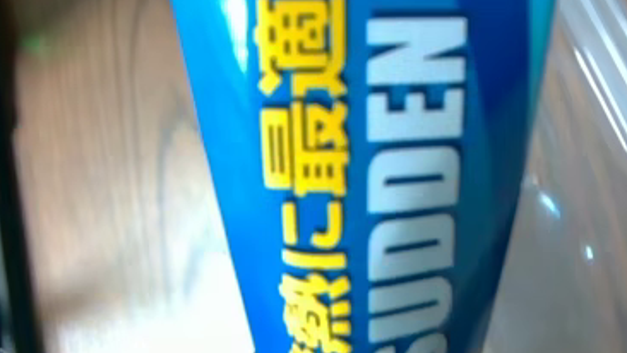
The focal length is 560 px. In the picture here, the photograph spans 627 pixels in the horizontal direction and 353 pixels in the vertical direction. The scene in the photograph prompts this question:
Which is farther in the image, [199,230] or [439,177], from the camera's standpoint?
[199,230]

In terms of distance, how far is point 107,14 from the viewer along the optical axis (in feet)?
1.510

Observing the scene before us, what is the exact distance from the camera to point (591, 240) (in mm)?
295

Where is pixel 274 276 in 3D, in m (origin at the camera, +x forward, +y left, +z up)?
(0.056, 0.004, -0.010)

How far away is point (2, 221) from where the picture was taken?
18.32 inches

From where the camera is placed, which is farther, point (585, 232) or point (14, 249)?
point (14, 249)

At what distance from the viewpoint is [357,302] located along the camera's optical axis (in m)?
0.054

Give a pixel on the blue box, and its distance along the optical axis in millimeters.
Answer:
[369,84], 49 millimeters

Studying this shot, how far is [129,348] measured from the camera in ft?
1.375

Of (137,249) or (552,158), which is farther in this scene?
(137,249)

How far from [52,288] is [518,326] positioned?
0.347 m

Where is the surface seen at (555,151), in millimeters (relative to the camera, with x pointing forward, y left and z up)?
(306, -139, 14)

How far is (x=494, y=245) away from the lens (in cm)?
5.7

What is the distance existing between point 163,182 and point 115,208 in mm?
47

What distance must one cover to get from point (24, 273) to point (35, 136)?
111 millimetres

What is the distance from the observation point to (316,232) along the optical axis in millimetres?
53

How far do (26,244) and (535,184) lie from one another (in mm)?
393

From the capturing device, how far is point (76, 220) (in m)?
0.451
